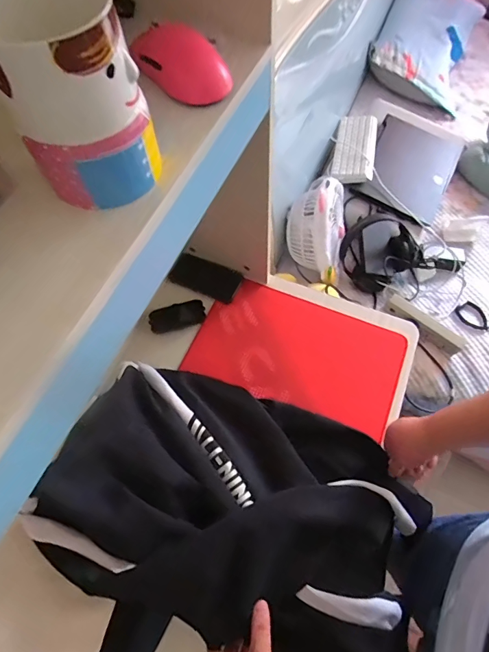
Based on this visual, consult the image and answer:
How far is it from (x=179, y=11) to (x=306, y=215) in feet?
2.07

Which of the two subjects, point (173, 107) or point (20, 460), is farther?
point (20, 460)

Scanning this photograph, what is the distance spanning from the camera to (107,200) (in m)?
0.31

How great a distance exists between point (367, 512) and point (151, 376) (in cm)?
42.1

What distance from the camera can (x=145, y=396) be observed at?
0.64 meters

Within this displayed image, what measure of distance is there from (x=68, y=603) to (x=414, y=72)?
191.4 centimetres

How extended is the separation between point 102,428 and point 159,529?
0.15 metres

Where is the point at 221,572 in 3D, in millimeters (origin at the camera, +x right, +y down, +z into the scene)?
(-31, 333, 549)

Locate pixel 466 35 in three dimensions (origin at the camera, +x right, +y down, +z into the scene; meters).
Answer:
(1.148, -1.498, 1.973)

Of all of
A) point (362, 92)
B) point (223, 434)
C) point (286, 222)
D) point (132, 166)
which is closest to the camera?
point (132, 166)

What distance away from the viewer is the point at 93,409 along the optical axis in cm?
57.6

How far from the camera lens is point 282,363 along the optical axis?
30.46 inches

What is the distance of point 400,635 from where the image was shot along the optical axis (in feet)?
2.05

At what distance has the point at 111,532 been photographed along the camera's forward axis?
52.3 centimetres

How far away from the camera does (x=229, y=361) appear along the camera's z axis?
766mm

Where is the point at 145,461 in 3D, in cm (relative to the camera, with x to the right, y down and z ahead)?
(-13.9, 19.0, 56.9)

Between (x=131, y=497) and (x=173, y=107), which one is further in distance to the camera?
(x=131, y=497)

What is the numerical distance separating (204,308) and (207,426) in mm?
252

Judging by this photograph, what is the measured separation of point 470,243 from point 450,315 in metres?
0.29

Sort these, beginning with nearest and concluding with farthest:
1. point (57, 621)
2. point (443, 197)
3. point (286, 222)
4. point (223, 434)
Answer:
point (57, 621) < point (223, 434) < point (286, 222) < point (443, 197)

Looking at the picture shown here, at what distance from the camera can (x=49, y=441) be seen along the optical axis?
1.730 ft

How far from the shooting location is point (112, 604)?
1.677ft

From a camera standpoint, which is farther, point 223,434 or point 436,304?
point 436,304
